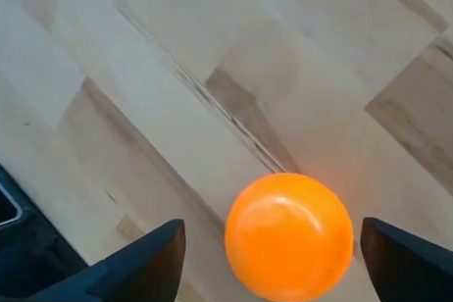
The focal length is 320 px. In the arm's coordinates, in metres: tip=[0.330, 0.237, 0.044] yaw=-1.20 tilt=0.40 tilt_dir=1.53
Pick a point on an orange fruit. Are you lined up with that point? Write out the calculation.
Orange fruit: at (289, 235)
Going straight down, the gripper lands at: (274, 232)
Error right in the picture ≈ 0.005 m
Error up in the picture ≈ 0.000 m
Picture right, in the arm's axes = (cos(yaw), sin(yaw)) = (cos(-1.20), sin(-1.20)) = (0.362, -0.932)
Picture up, in the arm's axes = (-sin(yaw), cos(yaw)) = (0.932, 0.362)
Move = error right × picture right + error up × picture up = 0.005 × (0.362, -0.932) + 0.000 × (0.932, 0.362) = (0.002, -0.005) m
Target = tip + move = (0.330, 0.237) + (0.002, -0.005) = (0.332, 0.232) m
Distance to move = √(0.002² + (-0.005)²) = 0.005 m
Lined up (within 0.02 m)? 0.005 < 0.02, so yes
